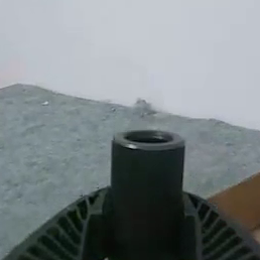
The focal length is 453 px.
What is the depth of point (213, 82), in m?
0.554
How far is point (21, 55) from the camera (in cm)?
76.0
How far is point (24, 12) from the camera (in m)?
0.725
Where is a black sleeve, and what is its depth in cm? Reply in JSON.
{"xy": [148, 173], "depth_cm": 11.1}
